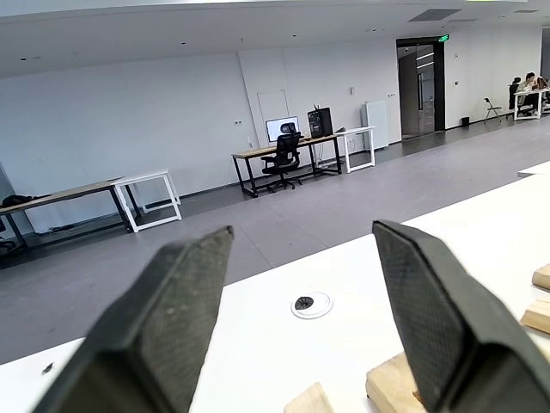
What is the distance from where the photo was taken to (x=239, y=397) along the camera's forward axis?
0.26m

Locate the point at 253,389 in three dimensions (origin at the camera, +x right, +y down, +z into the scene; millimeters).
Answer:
(-33, 170, 264)

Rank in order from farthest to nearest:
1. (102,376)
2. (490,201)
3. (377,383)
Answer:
1. (490,201)
2. (377,383)
3. (102,376)

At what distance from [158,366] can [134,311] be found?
0.01 meters

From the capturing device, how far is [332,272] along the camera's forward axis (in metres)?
0.44

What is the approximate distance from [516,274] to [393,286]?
0.39 meters

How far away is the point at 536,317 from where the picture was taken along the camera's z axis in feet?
0.89

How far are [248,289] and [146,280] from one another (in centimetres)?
38.5

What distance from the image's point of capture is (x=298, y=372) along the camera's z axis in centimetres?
27.3

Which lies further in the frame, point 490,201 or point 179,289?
point 490,201

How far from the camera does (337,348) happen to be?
294 millimetres

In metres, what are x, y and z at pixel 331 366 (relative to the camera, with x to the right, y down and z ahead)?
(0.048, 0.152, 0.273)

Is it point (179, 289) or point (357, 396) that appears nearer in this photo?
point (179, 289)

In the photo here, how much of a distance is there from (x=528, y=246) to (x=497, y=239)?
0.143 ft

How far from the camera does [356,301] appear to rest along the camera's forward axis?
361 millimetres

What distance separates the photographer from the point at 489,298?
5.5 cm

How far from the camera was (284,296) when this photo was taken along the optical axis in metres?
0.40

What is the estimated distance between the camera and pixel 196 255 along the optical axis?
0.07m

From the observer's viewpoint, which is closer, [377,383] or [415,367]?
[415,367]

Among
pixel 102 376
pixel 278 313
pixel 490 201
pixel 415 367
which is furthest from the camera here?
pixel 490 201

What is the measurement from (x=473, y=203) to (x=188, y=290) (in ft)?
2.33

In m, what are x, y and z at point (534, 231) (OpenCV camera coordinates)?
(0.431, 0.018, 0.448)

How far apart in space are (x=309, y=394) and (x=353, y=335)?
0.09 meters
